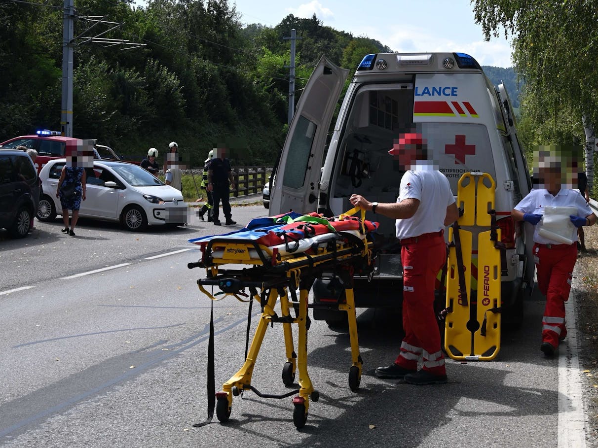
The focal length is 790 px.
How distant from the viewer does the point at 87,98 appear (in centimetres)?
4547

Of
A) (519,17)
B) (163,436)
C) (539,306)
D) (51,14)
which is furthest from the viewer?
(51,14)

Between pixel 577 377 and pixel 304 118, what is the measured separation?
11.5 feet

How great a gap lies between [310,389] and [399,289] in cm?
230

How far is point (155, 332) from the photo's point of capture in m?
8.03

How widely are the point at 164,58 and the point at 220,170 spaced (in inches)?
1891

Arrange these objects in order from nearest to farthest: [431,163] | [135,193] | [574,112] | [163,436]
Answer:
[163,436] < [431,163] < [135,193] < [574,112]

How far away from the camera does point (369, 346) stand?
7.38 metres

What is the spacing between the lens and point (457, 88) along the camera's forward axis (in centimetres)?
748

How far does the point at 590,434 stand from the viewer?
4.82 m

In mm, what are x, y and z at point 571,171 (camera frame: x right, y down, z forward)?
(2517, -488, 7228)

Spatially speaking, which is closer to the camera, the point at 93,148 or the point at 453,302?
the point at 453,302

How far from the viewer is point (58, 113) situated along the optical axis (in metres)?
43.6

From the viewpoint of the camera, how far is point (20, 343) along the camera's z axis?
7.51 m

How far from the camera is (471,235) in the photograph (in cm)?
696

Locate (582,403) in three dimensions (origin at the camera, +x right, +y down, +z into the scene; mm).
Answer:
(1987, 1261, 5467)

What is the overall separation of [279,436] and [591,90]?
18.2 m

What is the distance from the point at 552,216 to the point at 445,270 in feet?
3.55

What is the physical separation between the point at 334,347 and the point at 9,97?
1550 inches

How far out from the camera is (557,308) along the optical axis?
6.98 m

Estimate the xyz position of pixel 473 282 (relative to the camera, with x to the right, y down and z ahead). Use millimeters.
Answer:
(1544, 520, 6946)

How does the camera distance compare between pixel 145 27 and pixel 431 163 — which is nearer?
pixel 431 163

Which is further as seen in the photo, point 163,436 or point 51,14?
point 51,14
